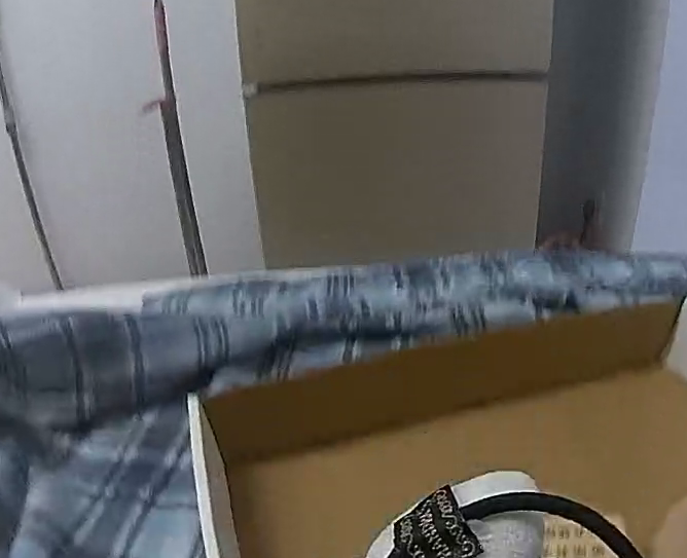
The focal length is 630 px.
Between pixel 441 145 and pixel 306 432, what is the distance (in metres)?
0.908

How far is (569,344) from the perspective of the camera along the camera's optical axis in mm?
275

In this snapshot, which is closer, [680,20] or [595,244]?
[680,20]

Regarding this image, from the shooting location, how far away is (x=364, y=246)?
1183 mm

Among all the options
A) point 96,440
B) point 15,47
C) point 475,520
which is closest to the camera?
point 475,520

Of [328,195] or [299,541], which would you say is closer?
[299,541]

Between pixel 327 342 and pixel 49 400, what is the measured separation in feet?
0.484

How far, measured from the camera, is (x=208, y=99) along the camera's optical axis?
1508mm

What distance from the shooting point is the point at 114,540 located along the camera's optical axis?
23.1 centimetres

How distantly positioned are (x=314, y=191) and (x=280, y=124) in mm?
139

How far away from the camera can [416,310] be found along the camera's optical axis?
0.339m

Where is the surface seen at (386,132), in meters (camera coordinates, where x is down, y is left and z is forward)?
(-0.256, -0.067, 1.076)

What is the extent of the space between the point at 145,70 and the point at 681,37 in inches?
46.83

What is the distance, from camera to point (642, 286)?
0.355 metres

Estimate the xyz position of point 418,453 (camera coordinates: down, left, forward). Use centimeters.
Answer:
(7.2, -3.0, 25.3)

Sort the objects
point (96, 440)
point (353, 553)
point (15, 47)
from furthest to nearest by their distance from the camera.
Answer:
point (15, 47) → point (96, 440) → point (353, 553)

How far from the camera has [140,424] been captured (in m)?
0.291

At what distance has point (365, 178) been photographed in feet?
3.669

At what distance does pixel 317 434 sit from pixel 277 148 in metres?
0.883

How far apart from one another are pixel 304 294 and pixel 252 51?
2.498 feet

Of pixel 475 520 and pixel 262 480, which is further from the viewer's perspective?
pixel 262 480

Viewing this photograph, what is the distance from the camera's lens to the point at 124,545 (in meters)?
0.229

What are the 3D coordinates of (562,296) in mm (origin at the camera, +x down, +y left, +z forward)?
(8, -121, 338)
